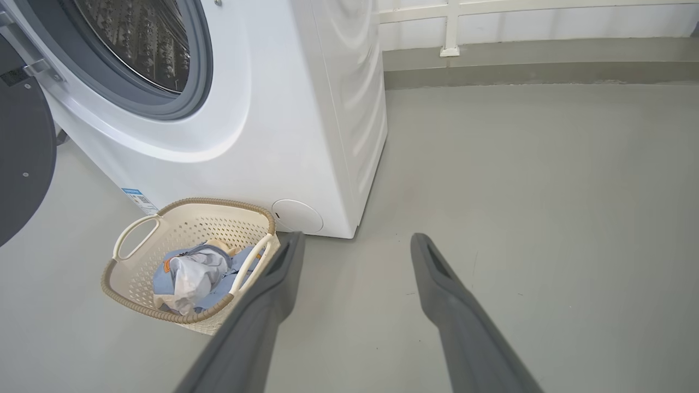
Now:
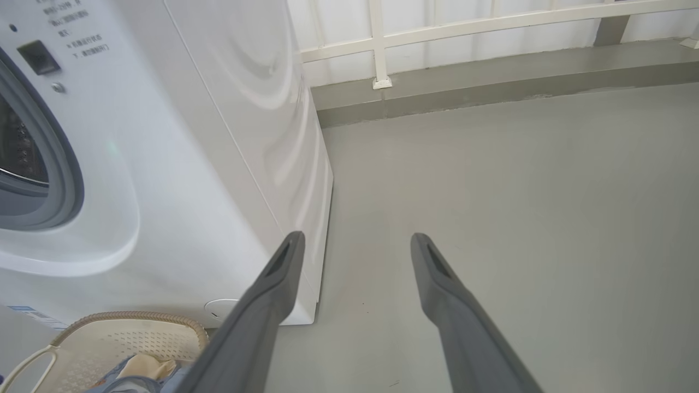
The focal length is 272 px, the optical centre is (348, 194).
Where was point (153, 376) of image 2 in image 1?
[226, 252]
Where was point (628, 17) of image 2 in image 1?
out of view
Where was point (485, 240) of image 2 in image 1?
[521, 201]
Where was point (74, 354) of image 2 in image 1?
[171, 225]
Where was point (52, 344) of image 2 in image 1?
[158, 213]
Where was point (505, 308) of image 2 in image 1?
[526, 256]
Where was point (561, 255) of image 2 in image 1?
[593, 223]
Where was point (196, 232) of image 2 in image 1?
[284, 130]
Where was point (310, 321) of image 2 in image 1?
[350, 236]
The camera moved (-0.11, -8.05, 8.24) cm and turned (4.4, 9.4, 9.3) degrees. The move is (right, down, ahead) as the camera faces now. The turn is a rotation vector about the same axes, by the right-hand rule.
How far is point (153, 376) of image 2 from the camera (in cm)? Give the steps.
Same point in image 1: (226, 252)
Lens distortion: too large to triangulate
Depth ≈ 40.1 cm
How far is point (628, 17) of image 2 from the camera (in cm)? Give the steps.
Same point in image 1: out of view, so can't triangulate
Depth ≈ 87.0 cm
